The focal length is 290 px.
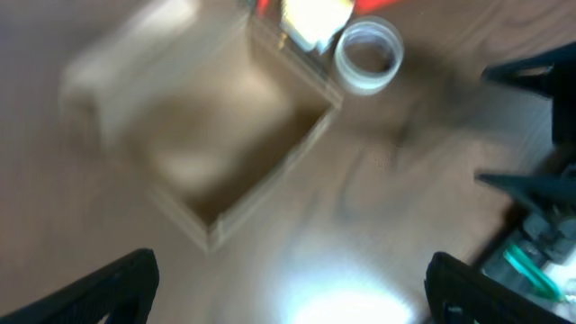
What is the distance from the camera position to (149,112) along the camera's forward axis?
1.242 feet

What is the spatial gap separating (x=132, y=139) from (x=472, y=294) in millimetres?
392

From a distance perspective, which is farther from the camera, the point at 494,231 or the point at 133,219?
the point at 494,231

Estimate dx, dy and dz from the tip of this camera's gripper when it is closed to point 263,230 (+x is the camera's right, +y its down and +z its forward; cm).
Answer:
(-3.3, 5.1, 27.0)

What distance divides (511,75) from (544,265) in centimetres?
26.6

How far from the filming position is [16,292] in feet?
1.075

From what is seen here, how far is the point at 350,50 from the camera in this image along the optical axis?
1.384ft

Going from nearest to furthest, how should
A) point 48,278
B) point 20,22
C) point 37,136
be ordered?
1. point 48,278
2. point 37,136
3. point 20,22

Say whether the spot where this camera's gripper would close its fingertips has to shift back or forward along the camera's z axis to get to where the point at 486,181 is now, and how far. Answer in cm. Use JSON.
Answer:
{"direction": "forward", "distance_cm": 14.7}

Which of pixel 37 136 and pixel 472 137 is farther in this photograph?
pixel 472 137

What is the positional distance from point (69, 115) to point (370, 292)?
441 mm

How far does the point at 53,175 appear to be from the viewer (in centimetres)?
35.4

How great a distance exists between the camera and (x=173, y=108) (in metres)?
0.383

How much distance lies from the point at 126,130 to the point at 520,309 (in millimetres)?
411

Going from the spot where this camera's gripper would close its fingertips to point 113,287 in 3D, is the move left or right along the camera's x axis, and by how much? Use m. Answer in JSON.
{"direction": "left", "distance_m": 0.044}

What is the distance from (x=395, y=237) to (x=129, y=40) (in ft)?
1.455

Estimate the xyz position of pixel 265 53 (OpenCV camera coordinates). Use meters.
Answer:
(-0.035, -0.153, 0.409)

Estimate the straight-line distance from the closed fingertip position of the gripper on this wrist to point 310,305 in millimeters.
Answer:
295

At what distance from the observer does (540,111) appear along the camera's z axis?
1.420 ft

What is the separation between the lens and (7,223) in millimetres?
340

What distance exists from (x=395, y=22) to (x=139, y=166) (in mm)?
417

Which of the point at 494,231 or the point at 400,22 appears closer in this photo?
the point at 494,231

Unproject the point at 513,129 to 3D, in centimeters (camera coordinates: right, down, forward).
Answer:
(32.7, -4.9, 42.3)

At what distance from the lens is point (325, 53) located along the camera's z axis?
417 millimetres

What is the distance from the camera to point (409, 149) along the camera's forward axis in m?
0.402

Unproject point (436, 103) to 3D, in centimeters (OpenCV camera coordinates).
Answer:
(21.1, -8.5, 41.9)

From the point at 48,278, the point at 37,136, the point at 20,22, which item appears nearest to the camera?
the point at 48,278
